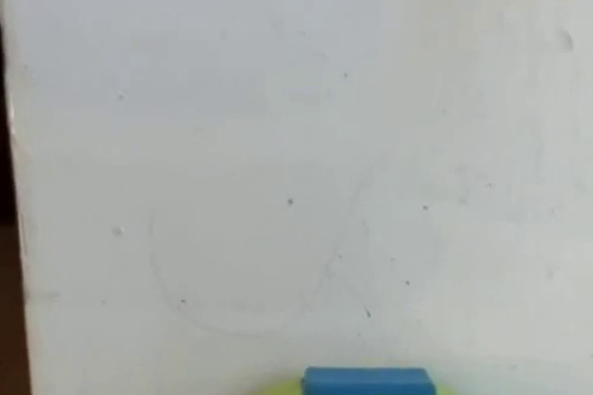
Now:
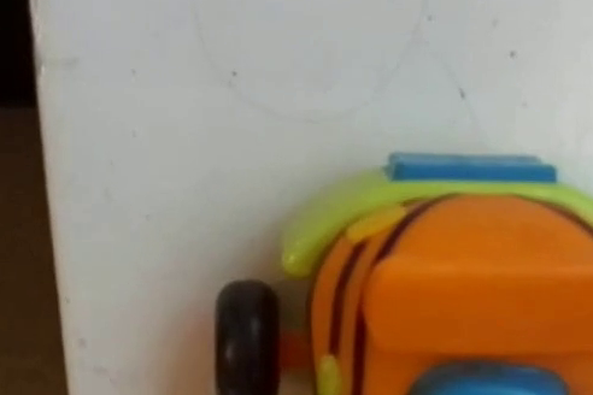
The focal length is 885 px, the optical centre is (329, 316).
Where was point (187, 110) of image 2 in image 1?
[145, 329]
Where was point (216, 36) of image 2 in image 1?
[168, 273]
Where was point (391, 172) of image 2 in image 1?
[304, 388]
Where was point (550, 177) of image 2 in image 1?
[430, 392]
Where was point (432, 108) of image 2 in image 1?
[344, 325]
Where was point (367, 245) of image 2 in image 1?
out of view
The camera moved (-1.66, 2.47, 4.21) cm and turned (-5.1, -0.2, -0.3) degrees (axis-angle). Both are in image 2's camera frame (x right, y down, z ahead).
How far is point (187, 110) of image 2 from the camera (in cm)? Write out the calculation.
In image 1: (145, 329)
Lens distortion: small
With the camera's turn undone = (145, 329) rotated by (5.1, 0.2, 0.3) degrees = (148, 249)
Parallax in y = 249 - 110 = 139 px
Pixels from centre = 249 - 316 = -67 px
Depth = (focal length * move down - pixels from centre * move ahead) / parallax = (885 * 2.47 - (-67) * 4.21) / 139 = (2185.95 - (-282.07)) / 139 = 2468.02 / 139 = 17.8 cm
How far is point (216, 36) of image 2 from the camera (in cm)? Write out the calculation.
In image 1: (168, 273)
Lens distortion: small
With the camera's turn undone = (168, 273) rotated by (5.1, 0.2, 0.3) degrees = (170, 193)
Parallax in y = 193 - 36 = 157 px
Pixels from centre = 193 - 316 = -123 px
Depth = (focal length * move down - pixels from centre * move ahead) / parallax = (885 * 2.47 - (-123) * 4.21) / 157 = (2185.95 - (-517.83)) / 157 = 2703.78 / 157 = 17.2 cm
